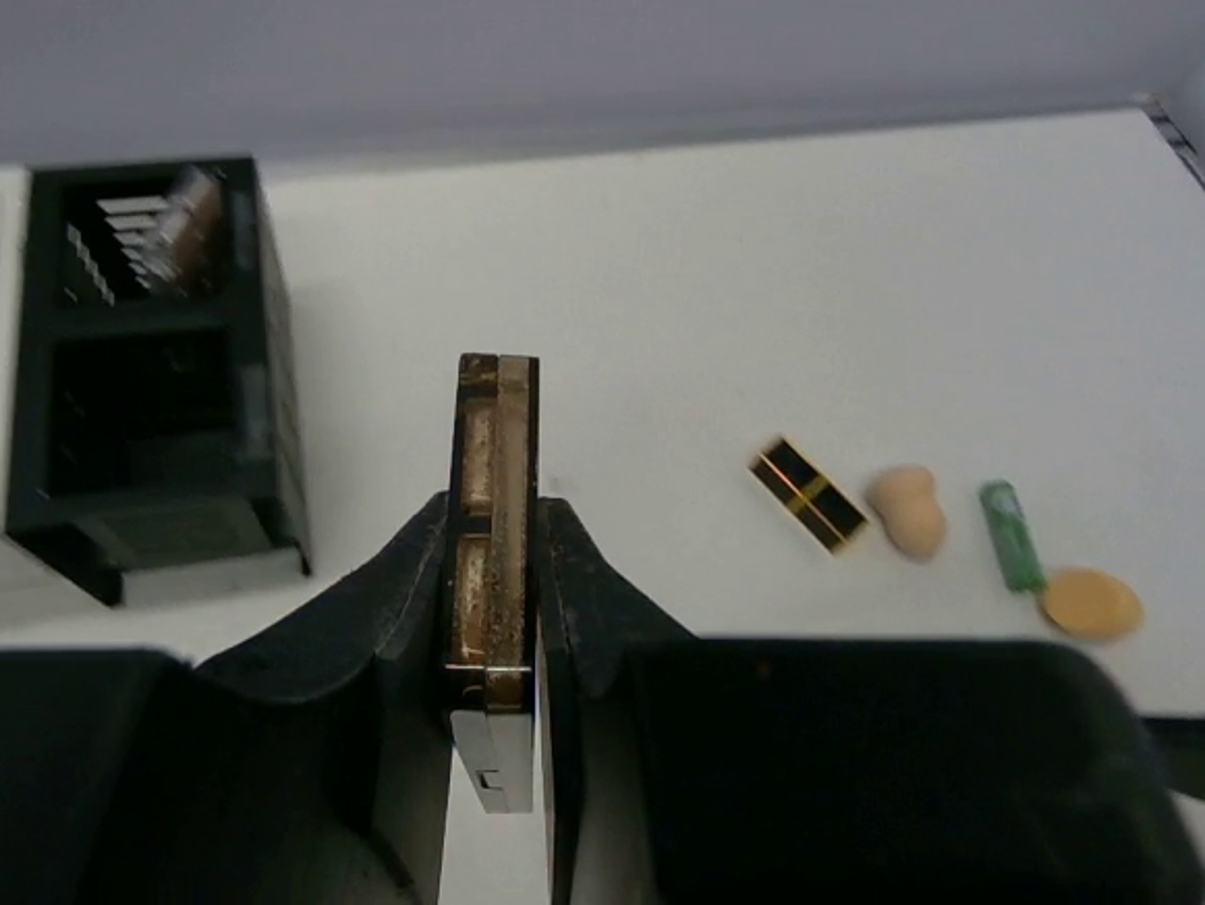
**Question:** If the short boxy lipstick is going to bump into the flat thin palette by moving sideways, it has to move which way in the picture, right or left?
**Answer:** Left.

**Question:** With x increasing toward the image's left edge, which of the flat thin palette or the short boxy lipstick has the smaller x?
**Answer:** The short boxy lipstick.

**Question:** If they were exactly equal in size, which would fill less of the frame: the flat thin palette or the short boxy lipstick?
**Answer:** The short boxy lipstick.

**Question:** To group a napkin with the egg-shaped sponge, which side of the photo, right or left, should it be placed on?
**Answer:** Right.

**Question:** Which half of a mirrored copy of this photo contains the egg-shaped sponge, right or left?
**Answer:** Left.

